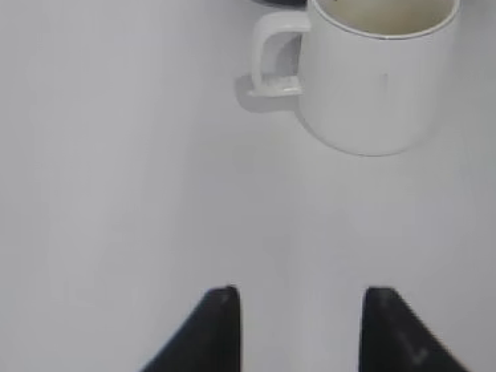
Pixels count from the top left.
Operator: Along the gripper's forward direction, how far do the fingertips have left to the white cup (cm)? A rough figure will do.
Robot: 23 centimetres.
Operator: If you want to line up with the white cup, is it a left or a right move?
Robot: Right.
